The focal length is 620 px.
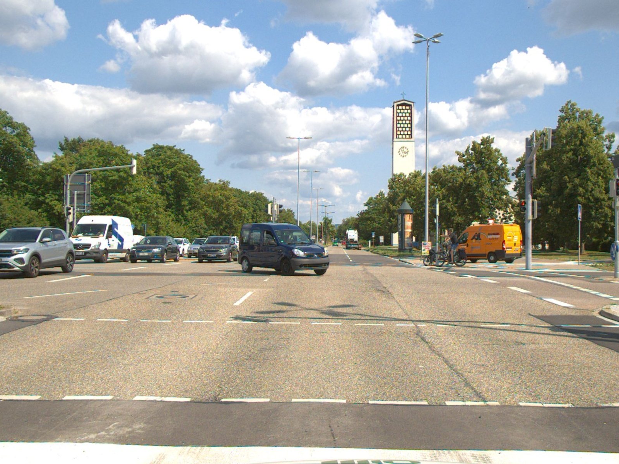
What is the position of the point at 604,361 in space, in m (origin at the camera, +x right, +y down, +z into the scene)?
(3.53, 1.48, 7.32)

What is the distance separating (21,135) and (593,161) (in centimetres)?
5402

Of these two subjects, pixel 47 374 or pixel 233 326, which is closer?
pixel 47 374

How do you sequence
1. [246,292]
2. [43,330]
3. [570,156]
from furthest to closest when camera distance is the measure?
[570,156], [246,292], [43,330]

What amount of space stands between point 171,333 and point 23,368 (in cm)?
249

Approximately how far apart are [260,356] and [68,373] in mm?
2129

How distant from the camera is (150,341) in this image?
8.46 metres

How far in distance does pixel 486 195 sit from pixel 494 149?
5.49 meters

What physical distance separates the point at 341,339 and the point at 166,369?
2723 mm

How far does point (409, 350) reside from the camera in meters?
8.08

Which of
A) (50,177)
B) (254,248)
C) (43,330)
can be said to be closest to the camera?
(43,330)

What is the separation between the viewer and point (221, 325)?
9903 mm

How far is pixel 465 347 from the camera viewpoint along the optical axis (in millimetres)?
8254

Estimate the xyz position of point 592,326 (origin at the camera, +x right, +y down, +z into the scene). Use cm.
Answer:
(465, 148, 1010)

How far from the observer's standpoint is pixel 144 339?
8666 millimetres

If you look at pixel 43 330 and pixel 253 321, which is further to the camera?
pixel 253 321

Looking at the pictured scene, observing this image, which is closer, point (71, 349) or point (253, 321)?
point (71, 349)

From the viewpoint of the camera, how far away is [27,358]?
24.4 ft

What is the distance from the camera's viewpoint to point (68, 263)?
2263 centimetres

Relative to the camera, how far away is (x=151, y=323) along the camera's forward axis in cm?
1015

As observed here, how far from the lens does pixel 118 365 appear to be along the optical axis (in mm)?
6943

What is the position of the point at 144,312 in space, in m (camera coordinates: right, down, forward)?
(-2.97, 1.38, 11.45)

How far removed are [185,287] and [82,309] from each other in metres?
4.50
